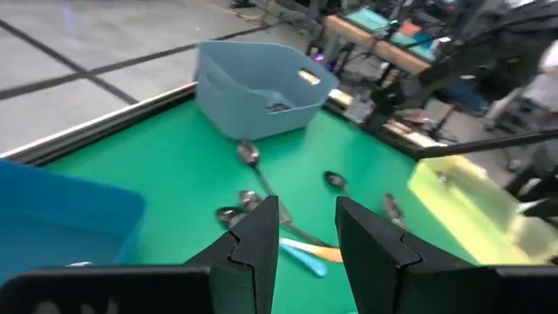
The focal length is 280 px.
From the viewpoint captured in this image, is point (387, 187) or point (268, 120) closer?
point (268, 120)

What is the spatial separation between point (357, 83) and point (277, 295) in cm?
282.1

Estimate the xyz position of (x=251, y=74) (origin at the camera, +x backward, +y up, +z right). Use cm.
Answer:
(-63.6, 19.2, -6.9)

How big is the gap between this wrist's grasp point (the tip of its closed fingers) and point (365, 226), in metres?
0.034

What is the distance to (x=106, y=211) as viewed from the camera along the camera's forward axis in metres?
0.299

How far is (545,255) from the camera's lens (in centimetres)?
52.9

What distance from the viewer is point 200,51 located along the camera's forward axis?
0.477 meters

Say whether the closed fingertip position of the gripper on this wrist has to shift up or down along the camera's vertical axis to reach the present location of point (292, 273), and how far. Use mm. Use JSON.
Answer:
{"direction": "down", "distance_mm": 126}

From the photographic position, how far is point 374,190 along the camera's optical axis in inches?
21.90

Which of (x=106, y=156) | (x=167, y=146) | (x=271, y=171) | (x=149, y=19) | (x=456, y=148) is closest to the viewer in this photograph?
(x=106, y=156)

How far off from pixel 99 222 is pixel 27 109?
5.342ft

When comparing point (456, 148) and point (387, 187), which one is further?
point (456, 148)

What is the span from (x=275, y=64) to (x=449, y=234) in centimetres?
51.2

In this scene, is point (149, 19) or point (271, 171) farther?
point (149, 19)

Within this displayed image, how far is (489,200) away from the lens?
623 millimetres

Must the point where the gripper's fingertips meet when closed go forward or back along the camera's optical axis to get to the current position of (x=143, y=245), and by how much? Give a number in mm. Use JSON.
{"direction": "forward", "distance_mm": 212}

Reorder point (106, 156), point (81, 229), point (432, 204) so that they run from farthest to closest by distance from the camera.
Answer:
point (432, 204), point (106, 156), point (81, 229)

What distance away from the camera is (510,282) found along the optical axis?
3.5cm

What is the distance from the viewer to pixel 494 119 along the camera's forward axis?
3.717 metres

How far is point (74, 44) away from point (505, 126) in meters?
4.764

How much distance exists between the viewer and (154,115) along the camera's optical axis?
1.624 feet

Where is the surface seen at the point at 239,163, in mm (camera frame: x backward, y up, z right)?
(-481, -6, -72)

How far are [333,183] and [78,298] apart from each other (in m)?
0.503

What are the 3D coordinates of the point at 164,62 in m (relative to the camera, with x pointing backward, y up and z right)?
(-2.279, 0.790, -0.955)

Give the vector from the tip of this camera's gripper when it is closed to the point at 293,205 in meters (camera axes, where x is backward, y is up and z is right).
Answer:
(-0.342, -0.054, 0.008)

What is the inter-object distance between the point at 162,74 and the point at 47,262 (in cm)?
211.9

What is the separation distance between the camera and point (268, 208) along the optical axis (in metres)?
0.092
